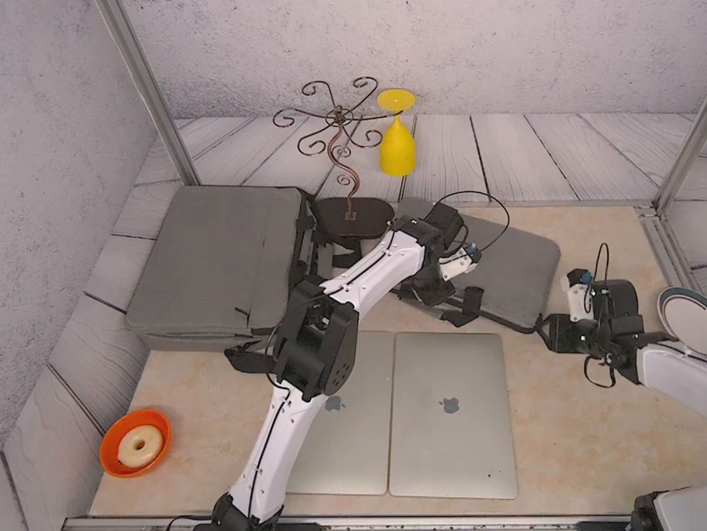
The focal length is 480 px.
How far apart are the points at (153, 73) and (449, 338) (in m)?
0.81
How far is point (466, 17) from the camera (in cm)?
92.4
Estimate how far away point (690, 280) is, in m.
1.14
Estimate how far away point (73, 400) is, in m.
0.78
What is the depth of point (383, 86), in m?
1.02
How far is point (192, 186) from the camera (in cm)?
118.7
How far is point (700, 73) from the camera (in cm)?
100.5
